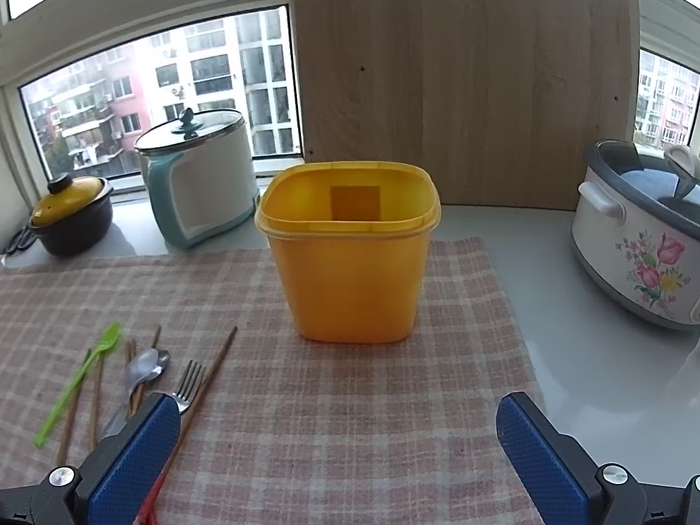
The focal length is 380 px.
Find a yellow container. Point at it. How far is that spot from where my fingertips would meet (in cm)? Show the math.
Where the fingertips would meet: at (342, 390), depth ≈ 12.9 cm
Yellow container: at (347, 228), depth ≈ 25.9 cm
Ahead = object depth − fingertip depth = 25.9 − 12.9 = 13.0 cm
Right of the fingertips ≈ 0.5 cm
Down from the fingertips ≈ -7.6 cm
Distance = √(ahead² + right² + down²) = √(13.0² + 0.5² + (-7.6)²) = 15.1 cm
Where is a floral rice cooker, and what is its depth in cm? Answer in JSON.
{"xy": [647, 219], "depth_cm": 28.2}
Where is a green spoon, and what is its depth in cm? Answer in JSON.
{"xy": [109, 336], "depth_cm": 37.1}
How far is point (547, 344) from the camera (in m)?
0.339
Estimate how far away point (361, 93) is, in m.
0.474
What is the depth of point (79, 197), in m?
0.491
